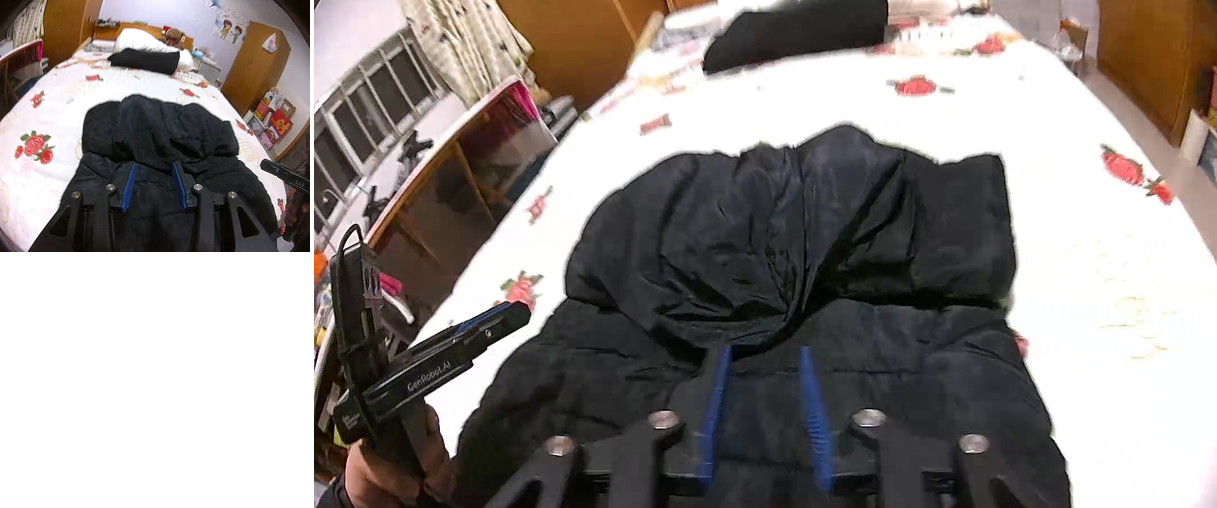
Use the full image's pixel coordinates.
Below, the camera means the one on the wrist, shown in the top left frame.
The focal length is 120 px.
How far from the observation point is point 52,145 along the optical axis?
0.24 m

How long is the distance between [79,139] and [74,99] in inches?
9.42

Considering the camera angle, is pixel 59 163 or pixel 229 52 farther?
pixel 229 52

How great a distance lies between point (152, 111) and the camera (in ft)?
0.93

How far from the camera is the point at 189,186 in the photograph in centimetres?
7.6

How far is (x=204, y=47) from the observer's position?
139.4 centimetres

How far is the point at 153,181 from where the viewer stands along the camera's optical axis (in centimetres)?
20.8

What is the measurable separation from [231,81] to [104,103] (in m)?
2.38

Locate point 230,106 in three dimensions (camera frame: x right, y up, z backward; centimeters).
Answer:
(62.0, 21.1, -78.5)

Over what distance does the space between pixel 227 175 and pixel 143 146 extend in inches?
8.82

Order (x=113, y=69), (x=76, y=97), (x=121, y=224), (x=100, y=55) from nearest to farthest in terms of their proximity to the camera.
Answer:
(x=121, y=224)
(x=76, y=97)
(x=113, y=69)
(x=100, y=55)

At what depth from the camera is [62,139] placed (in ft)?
0.88

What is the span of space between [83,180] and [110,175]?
2.01 inches

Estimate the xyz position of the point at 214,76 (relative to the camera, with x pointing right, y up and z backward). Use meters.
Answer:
(0.895, 0.820, -1.442)

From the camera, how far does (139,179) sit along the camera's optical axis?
0.20 m

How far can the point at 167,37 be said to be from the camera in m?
1.21

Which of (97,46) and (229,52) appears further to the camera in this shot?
(229,52)
